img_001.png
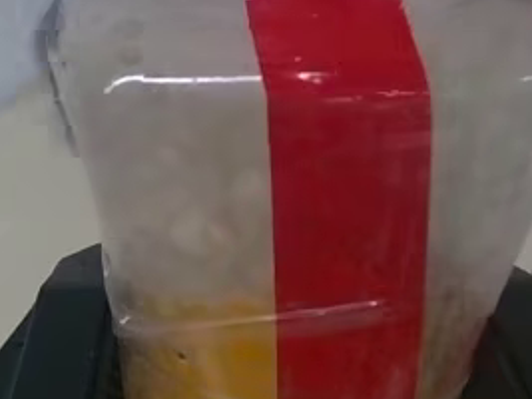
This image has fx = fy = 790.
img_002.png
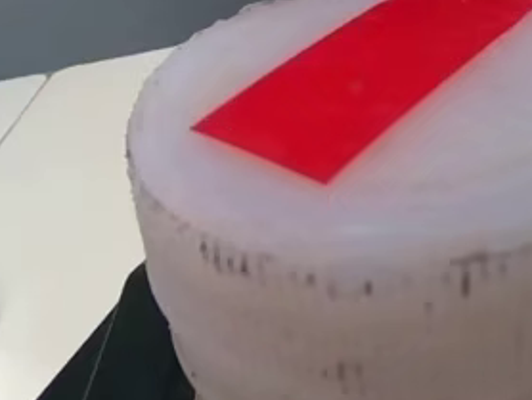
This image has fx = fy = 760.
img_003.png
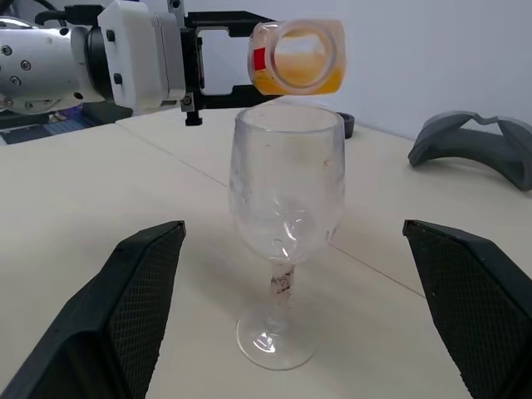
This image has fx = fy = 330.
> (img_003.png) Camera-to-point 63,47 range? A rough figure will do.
21 centimeters
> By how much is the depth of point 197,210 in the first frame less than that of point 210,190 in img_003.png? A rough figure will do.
40 centimeters
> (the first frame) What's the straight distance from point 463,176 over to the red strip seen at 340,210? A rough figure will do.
1 centimeter
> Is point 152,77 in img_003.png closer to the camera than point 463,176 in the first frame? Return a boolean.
False
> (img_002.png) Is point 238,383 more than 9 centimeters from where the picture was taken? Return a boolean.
False
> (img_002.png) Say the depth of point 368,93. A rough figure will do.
6 centimeters
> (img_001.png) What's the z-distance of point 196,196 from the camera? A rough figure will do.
6 centimeters
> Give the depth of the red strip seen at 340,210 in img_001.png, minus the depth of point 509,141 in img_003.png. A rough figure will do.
-42 centimeters
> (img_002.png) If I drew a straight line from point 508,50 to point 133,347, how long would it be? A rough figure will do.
4 centimeters
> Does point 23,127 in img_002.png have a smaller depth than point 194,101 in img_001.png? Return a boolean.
False
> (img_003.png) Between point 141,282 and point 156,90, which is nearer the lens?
Point 141,282
